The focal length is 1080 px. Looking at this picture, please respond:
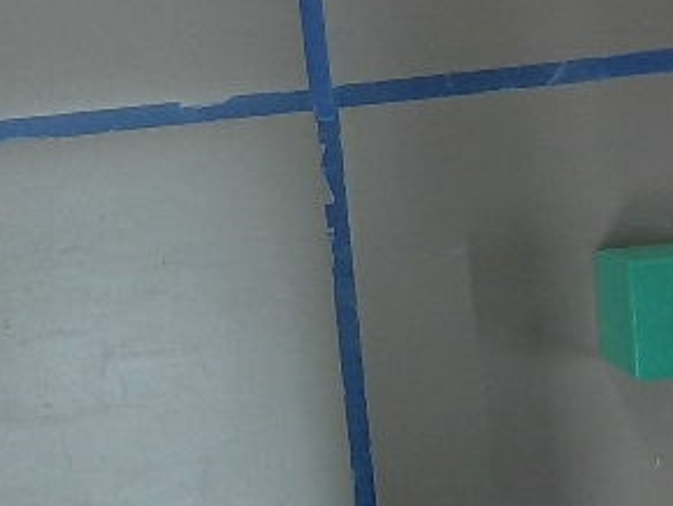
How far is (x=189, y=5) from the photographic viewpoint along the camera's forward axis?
466 mm

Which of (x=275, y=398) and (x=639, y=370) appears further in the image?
(x=275, y=398)

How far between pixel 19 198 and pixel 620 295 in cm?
26.2

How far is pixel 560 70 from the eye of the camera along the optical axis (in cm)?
47.6

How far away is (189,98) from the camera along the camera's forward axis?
470 mm

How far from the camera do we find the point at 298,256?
0.478 m

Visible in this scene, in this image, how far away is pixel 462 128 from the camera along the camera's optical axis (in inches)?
18.76

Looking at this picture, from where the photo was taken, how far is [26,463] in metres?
0.481

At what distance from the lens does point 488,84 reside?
1.560ft

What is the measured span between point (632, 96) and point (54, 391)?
28.8cm

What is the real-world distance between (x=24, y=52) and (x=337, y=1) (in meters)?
0.138

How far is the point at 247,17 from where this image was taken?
1.535 ft

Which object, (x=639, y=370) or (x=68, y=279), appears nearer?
(x=639, y=370)

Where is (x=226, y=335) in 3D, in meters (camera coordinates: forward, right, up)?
(0.480, -0.049, -0.037)

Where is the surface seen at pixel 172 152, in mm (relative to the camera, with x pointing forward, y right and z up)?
(472, -72, 44)

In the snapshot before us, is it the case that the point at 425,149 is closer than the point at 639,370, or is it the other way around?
the point at 639,370

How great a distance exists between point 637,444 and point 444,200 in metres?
0.142

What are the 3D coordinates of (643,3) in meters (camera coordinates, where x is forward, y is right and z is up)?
(0.476, 0.134, 0.109)

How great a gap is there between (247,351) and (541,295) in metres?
0.134

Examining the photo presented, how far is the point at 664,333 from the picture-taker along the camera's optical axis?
17.29 inches

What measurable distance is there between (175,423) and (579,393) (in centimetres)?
18.2
